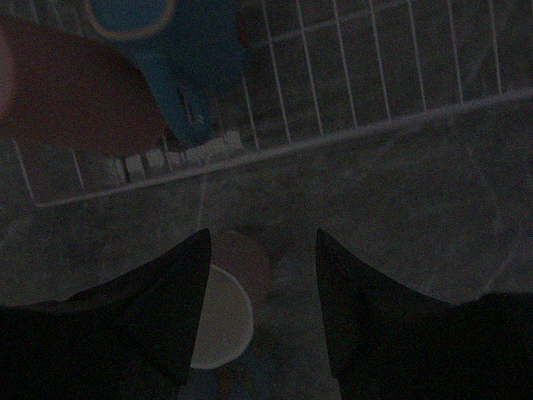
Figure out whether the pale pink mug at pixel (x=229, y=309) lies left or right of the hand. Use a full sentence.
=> Aligning the TCP with the pale pink mug at pixel (x=229, y=309) requires a shift to the left.
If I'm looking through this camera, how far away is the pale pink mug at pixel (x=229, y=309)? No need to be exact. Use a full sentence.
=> In camera coordinates, the pale pink mug at pixel (x=229, y=309) has a depth of 277 mm.
